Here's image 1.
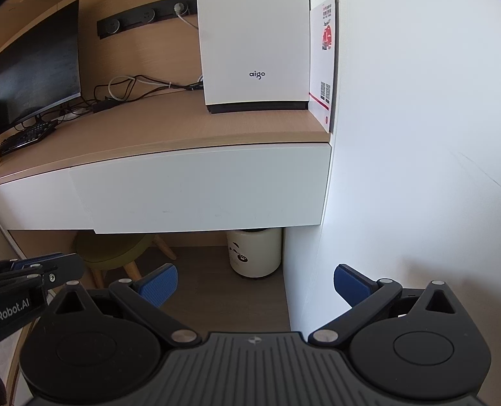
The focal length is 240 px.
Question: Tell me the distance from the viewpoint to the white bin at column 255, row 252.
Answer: It's 36.1 inches away.

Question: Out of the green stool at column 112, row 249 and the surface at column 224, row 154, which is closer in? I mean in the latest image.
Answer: Should be the surface at column 224, row 154.

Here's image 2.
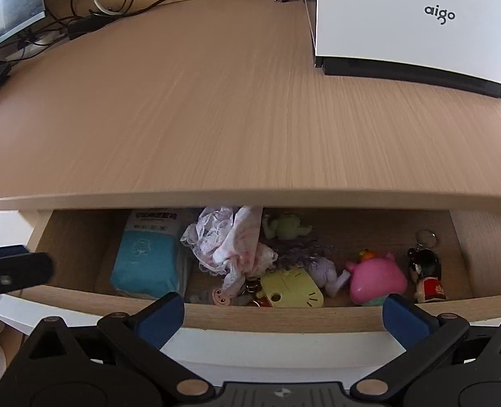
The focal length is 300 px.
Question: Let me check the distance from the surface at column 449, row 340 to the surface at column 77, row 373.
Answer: Approximately 3.8 inches.

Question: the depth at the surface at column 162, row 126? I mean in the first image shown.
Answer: That's 15.8 inches.

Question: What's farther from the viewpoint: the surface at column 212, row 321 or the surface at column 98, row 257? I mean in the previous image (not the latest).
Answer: Looks like the surface at column 212, row 321.

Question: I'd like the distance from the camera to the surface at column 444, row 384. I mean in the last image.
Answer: 1.8 inches, roughly.

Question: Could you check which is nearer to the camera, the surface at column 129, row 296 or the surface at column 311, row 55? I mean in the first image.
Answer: Should be the surface at column 129, row 296.

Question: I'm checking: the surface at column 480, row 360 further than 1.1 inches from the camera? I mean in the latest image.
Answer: Yes.

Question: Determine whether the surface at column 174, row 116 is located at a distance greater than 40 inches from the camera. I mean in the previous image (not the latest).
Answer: No.

